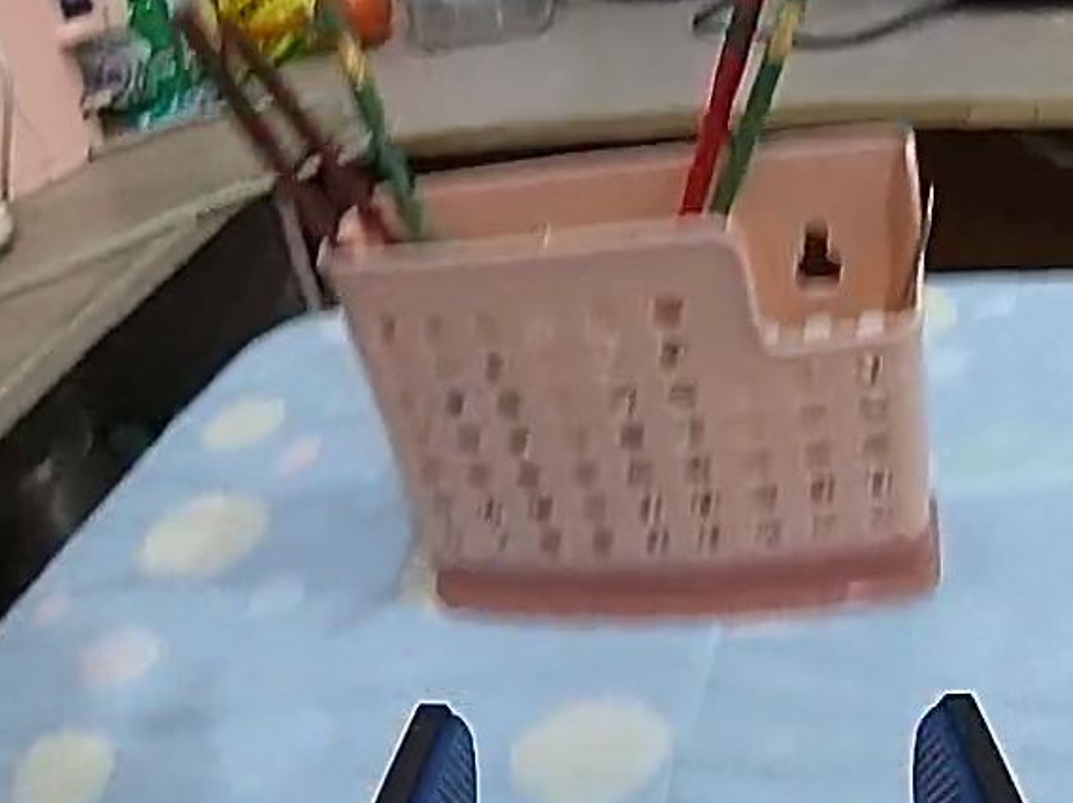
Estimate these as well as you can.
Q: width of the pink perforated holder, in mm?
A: 179
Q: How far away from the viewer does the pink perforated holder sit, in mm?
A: 364
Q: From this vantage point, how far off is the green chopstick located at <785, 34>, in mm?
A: 359
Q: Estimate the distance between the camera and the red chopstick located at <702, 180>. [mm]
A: 376
